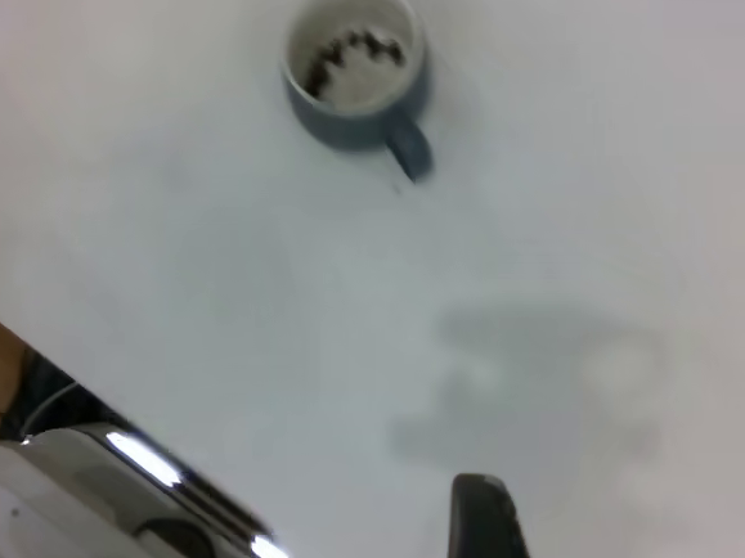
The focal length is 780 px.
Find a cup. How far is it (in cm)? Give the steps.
Position in the image: (354, 71)
Endpoints: (288, 94), (426, 86)
Size in pixels = sqrt((426 - 288)**2 + (94 - 86)**2) = 138 px
True size ~ 8.4 cm
Depth = focal length * true size / size in pixels = 780 * 8.4 / 138 = 47.5 cm
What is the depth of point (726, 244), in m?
0.50
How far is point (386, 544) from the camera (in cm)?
53.0
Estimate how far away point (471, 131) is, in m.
0.52
